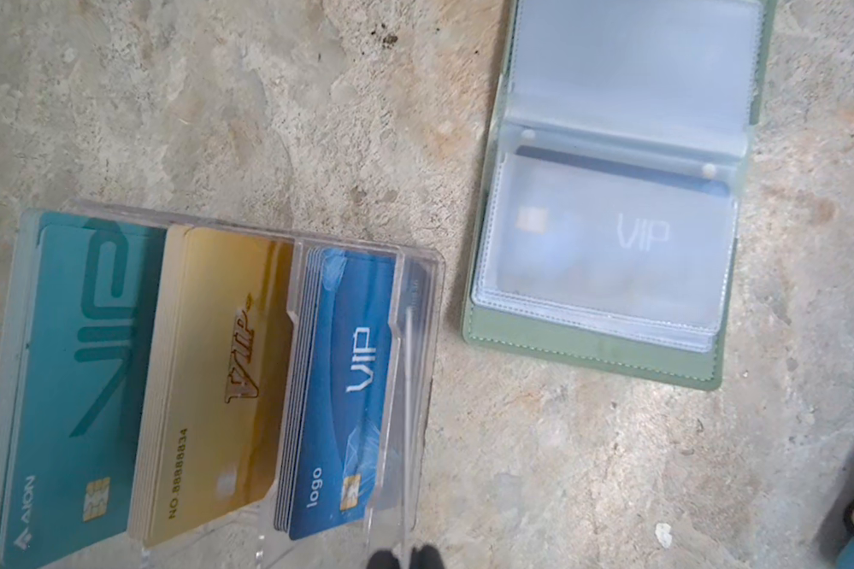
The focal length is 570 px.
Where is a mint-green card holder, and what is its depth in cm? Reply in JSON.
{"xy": [628, 95], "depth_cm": 22.3}
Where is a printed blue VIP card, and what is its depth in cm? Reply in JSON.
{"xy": [81, 394], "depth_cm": 16.6}
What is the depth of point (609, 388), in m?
0.231
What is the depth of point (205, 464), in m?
0.177
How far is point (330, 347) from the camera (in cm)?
18.5
